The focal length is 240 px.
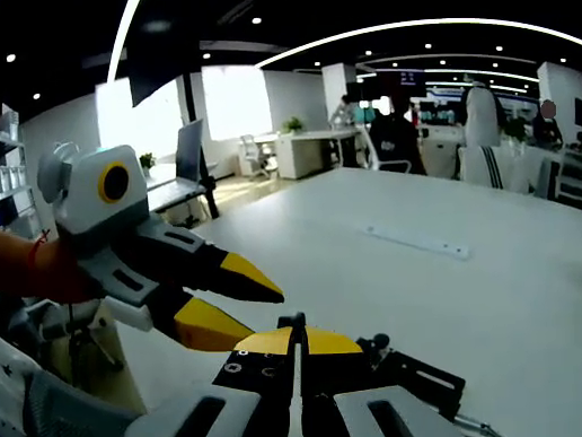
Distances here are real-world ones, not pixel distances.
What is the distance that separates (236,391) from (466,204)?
33.07 inches

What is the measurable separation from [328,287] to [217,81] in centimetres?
523.3

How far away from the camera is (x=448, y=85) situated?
4476mm

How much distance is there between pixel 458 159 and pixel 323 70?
4927 millimetres

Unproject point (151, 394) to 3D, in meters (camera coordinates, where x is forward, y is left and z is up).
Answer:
(0.225, 0.195, -0.246)

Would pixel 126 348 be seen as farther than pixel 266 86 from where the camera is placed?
No

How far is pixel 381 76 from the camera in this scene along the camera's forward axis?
2.451 metres

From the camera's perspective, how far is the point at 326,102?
20.013ft

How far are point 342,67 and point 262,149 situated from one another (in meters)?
3.182

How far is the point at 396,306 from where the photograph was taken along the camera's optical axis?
34.4 cm

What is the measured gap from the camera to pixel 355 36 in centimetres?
402.2

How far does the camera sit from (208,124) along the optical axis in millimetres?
4435

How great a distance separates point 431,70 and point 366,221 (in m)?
6.601

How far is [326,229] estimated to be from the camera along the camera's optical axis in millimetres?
630

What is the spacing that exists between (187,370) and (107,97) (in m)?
4.623

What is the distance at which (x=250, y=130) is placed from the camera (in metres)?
5.127

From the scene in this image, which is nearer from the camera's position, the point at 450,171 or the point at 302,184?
the point at 302,184

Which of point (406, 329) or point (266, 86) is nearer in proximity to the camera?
point (406, 329)

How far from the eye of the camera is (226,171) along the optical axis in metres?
5.003

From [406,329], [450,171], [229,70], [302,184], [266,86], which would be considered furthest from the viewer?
[266,86]

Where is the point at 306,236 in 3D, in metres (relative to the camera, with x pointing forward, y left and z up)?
(0.613, -0.039, -0.047)

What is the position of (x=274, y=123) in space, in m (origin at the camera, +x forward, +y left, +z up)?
(5.523, 0.400, 2.308)

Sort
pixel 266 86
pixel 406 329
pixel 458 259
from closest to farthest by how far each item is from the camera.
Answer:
1. pixel 406 329
2. pixel 458 259
3. pixel 266 86
